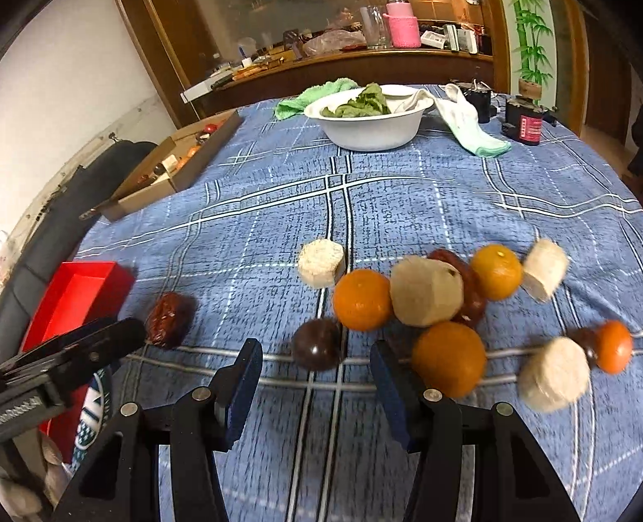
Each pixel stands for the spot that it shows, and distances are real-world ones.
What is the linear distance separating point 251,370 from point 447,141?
0.299m

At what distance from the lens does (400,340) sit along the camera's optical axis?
12.9 centimetres

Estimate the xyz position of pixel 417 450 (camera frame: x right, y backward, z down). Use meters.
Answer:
(0.030, -0.058, 0.057)

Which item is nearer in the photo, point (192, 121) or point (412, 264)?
point (412, 264)

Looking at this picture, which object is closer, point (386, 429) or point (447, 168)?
point (386, 429)

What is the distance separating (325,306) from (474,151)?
225mm

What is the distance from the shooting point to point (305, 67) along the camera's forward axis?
61.8 centimetres

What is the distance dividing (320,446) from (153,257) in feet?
0.828

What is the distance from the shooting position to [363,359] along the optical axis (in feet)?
0.418

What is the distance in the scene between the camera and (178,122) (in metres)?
1.109

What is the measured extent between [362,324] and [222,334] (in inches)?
3.73

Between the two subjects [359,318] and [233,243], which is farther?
[233,243]

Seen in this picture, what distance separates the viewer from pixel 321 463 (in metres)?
0.095

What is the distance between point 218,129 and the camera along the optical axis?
41.0 centimetres

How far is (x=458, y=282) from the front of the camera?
10.1 centimetres

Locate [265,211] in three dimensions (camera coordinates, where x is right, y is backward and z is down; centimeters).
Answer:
(-5.1, -23.1, -4.6)

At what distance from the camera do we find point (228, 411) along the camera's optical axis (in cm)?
6.5

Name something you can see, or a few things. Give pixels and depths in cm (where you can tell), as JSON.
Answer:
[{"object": "dark round fruit", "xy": [316, 344], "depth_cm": 11.9}, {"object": "tray", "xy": [75, 297]}, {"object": "small dark jar", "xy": [527, 124]}]
